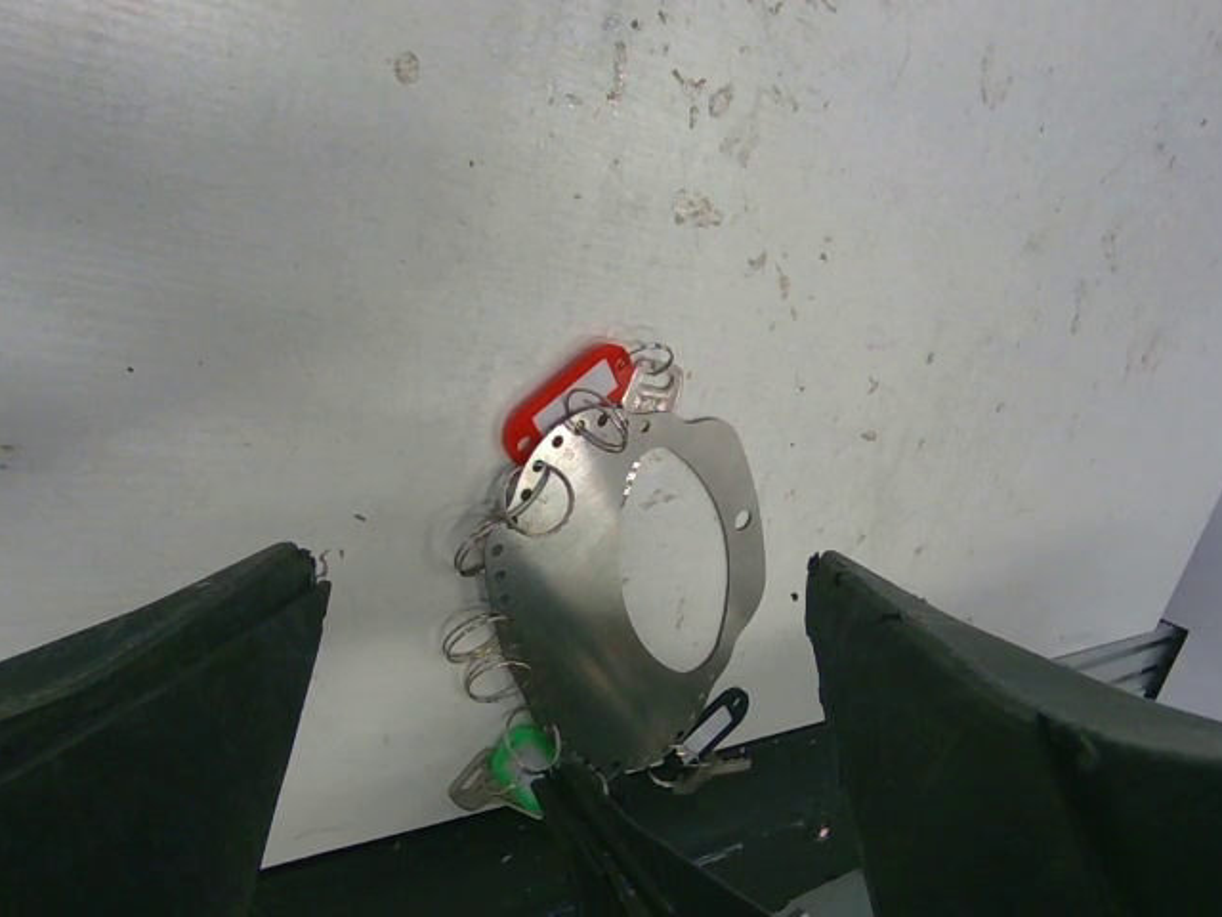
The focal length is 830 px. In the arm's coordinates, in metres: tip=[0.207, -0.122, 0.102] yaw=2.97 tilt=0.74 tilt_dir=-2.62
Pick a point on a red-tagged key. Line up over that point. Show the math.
Red-tagged key: pixel (600, 367)
Spot straight below the gripper: (365, 407)
Offset right in the image ≈ 0.075 m
Offset up in the image ≈ -0.002 m
Image right, in the arm's axes = (cos(yaw), sin(yaw)) = (cos(2.97), sin(2.97)) = (-0.985, 0.171)
Image up, in the arm's axes = (-sin(yaw), cos(yaw)) = (-0.171, -0.985)
Move = offset right * image right + offset up * image up = 0.075 * (-0.985, 0.171) + (-0.002) * (-0.171, -0.985) = (-0.074, 0.015) m
New position = tip + move = (0.207, -0.122) + (-0.074, 0.015) = (0.133, -0.107) m
Distance to move = sqrt((-0.074)^2 + 0.015^2) = 0.076 m
Already lined up (within 0.02 m)? 0.076 >= 0.02, so no
